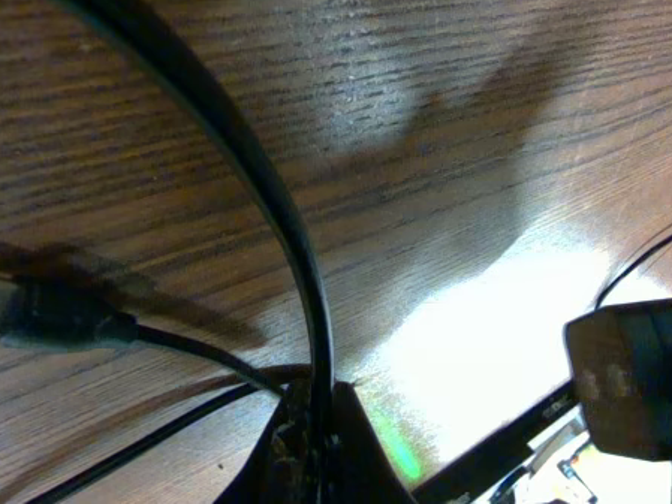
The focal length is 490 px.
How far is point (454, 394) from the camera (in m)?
0.249
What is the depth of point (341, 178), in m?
0.099
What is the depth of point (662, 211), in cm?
25.2
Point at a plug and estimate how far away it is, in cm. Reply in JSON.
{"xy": [29, 311], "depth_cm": 7.4}
